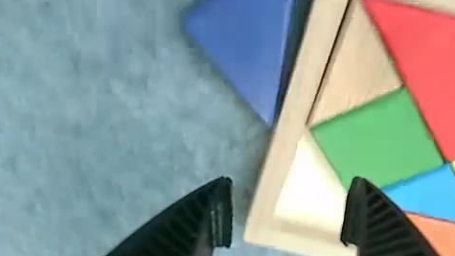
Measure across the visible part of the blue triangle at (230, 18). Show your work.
Actual size: about 3.4 cm
Edge pixels: (188, 11), (290, 29)
Size in pixels = sqrt((290 - 188)^2 + (29 - 11)^2) = 104 px
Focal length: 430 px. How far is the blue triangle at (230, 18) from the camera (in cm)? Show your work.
Distance = focal length * actual size / size in pixels = 430 * 3.4 / 104 = 14.1 cm
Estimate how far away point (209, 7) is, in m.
0.138
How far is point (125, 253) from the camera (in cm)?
9.2
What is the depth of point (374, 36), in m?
0.134
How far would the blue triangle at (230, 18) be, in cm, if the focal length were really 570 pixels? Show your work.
Distance = focal length * actual size / size in pixels = 570 * 3.4 / 104 = 18.6 cm
